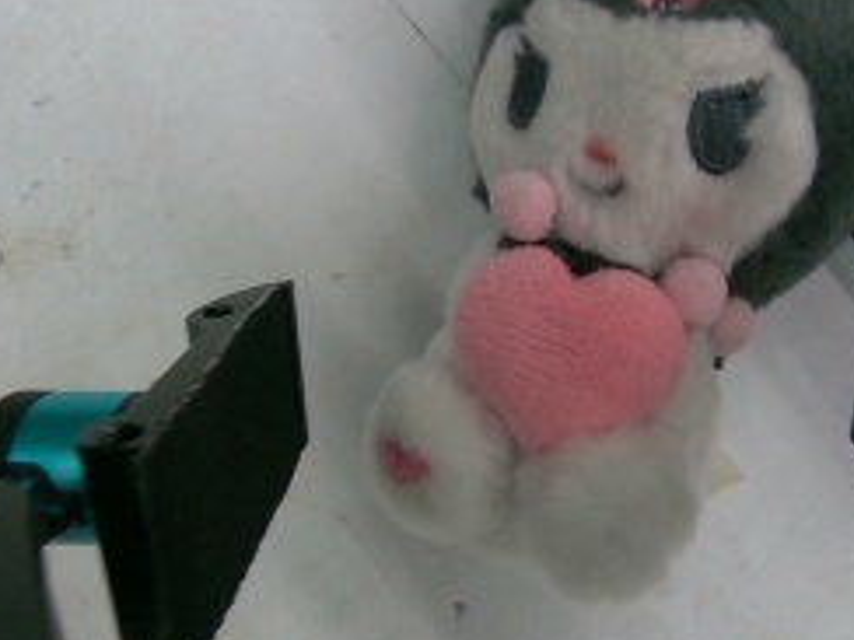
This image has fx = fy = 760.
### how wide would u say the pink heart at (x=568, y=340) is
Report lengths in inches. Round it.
The pink heart at (x=568, y=340): about 1 inch.

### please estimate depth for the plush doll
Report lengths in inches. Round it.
It's roughly 4 inches from the lens.

